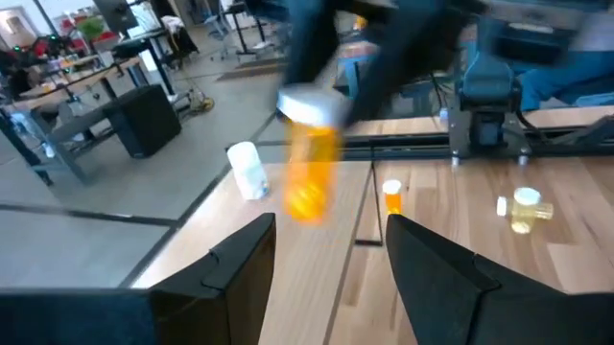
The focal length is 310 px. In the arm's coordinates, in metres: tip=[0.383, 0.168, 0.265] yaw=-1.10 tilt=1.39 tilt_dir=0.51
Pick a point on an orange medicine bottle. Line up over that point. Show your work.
Orange medicine bottle: pixel (312, 144)
Spot straight below the gripper: below the image
Error right in the image ~ -0.003 m
Error up in the image ~ 0.023 m
Image right, in the arm's axes = (cos(yaw), sin(yaw)) = (cos(-1.10), sin(-1.10)) = (0.454, -0.891)
Image up, in the arm's axes = (-sin(yaw), cos(yaw)) = (0.891, 0.454)
Move = error right * image right + error up * image up = -0.003 * (0.454, -0.891) + 0.023 * (0.891, 0.454) = (0.019, 0.013) m
New position = tip + move = (0.383, 0.168) + (0.019, 0.013) = (0.402, 0.181) m
Distance to move = sqrt(0.019**2 + 0.013**2) = 0.023 m
Lined up before the move (within 0.02 m)? 0.023 >= 0.02, so no
